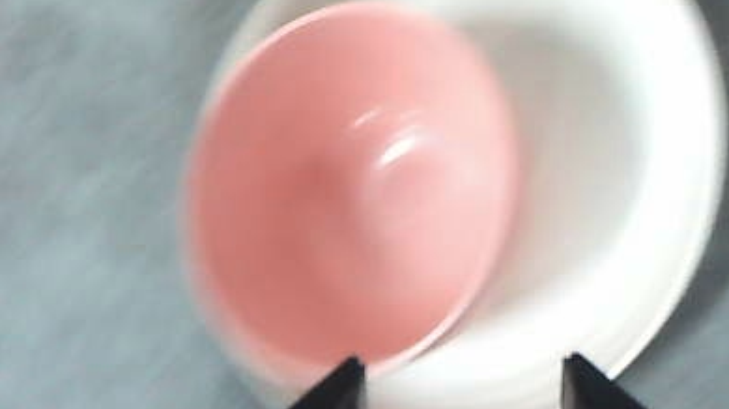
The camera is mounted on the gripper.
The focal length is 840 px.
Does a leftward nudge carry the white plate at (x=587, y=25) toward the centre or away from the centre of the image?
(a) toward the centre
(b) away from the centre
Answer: a
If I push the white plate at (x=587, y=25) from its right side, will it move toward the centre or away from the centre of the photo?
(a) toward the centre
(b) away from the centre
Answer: a
